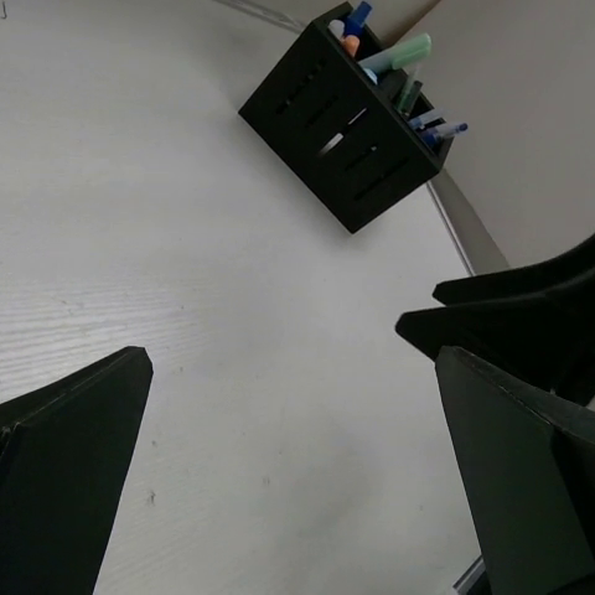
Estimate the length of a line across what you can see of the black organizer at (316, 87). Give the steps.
Physical size ≈ 18.5 cm
Edges: (288, 51), (406, 194)
Size in the image = √((406 - 288)² + (194 - 51)²) = 185 px
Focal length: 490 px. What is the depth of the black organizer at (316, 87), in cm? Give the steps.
Distance from the camera = focal length × physical size / size in the image = 490 × 18.5 / 185 = 49.0 cm
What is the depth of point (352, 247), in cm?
56.3
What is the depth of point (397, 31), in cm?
83.0
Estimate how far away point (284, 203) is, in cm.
51.4
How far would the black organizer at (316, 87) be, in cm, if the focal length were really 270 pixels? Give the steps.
Distance from the camera = focal length × physical size / size in the image = 270 × 18.5 / 185 = 27.0 cm
